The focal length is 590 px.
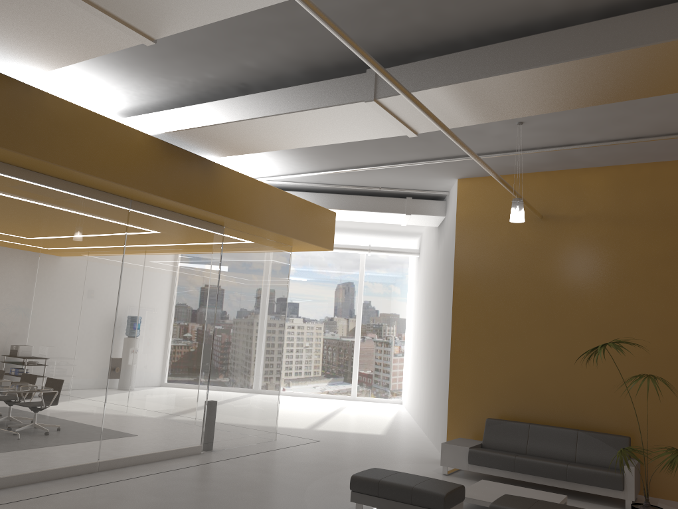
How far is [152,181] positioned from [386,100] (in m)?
3.10

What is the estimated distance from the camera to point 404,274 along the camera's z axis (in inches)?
695

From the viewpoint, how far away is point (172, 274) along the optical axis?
7.97 metres

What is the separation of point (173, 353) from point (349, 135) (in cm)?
379

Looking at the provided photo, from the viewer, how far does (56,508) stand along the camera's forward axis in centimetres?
549

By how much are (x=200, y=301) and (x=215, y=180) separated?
1749 mm

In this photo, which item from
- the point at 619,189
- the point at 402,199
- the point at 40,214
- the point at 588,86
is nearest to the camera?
the point at 588,86

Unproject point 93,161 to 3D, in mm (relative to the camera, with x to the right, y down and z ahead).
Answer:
(-2655, -1001, 6365)

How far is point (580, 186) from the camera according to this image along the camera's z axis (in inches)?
343

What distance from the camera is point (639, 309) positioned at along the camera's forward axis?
806cm

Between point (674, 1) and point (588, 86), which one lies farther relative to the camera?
point (588, 86)

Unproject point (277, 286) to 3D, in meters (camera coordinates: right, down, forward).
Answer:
(-1.03, 0.53, 9.92)

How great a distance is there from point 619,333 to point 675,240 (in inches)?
57.7

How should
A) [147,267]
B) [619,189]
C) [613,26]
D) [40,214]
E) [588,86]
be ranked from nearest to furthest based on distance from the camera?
[613,26], [588,86], [40,214], [147,267], [619,189]

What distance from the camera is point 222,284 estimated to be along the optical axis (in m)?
8.77

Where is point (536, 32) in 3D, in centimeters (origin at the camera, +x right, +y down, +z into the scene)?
(173, -194, 514)

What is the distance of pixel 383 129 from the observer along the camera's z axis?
21.0 feet

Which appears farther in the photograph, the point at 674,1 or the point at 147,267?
the point at 147,267

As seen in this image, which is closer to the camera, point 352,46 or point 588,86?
point 352,46

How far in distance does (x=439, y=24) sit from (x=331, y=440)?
7358mm

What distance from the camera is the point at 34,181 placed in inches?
248

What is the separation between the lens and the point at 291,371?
17.3m

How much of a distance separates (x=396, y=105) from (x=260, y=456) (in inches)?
213
